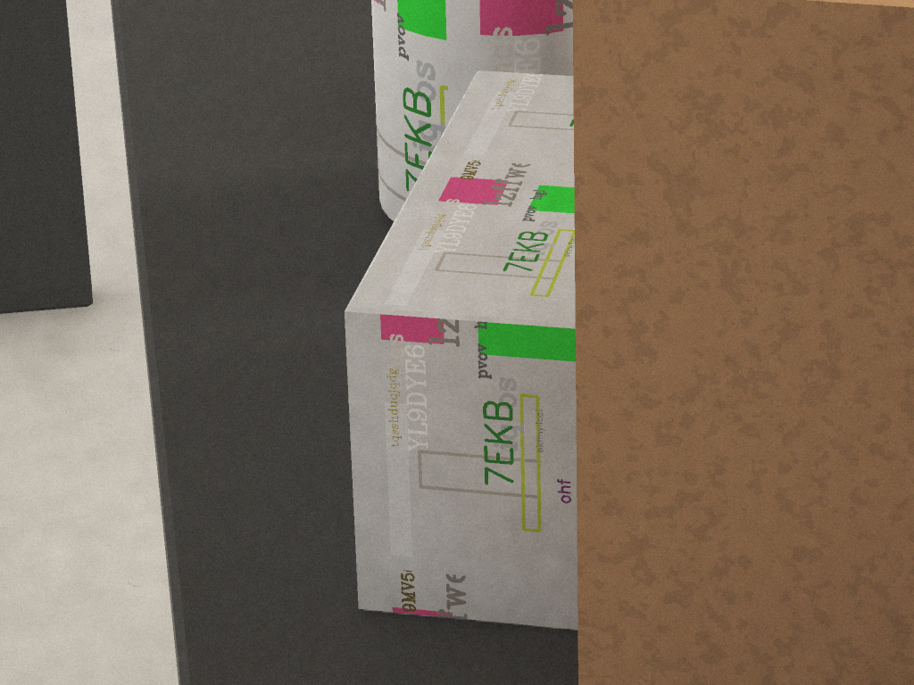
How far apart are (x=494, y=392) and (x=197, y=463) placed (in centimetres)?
11.5

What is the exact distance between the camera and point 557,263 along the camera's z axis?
0.62 meters

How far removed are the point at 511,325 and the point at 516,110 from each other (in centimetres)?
10.8

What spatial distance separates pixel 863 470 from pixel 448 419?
0.12m

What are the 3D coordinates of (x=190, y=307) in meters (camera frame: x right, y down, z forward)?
(-0.069, -0.009, 0.774)

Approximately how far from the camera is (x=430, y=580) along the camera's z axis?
63.4 centimetres

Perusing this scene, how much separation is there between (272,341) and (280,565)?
4.27 inches

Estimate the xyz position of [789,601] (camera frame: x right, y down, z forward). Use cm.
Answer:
(6.0, 4.6, 53.8)

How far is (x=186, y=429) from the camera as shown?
716 millimetres

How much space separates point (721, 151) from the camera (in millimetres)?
501

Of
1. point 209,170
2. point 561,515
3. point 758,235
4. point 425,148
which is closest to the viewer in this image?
point 758,235

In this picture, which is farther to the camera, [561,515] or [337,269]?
[337,269]

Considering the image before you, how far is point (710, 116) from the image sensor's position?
49.9cm

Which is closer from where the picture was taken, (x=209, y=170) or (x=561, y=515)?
(x=561, y=515)

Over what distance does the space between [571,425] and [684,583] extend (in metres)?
0.07

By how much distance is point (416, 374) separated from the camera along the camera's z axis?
2.008ft

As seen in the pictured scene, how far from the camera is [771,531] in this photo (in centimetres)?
53.2

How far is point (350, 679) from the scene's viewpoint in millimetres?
619

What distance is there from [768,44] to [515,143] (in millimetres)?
194

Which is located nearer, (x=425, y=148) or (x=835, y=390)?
(x=835, y=390)

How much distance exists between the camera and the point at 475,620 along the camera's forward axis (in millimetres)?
637

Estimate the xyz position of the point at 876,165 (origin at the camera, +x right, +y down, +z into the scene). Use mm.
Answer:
(69, -29, 495)

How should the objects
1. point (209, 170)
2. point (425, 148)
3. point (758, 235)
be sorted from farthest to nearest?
1. point (209, 170)
2. point (425, 148)
3. point (758, 235)
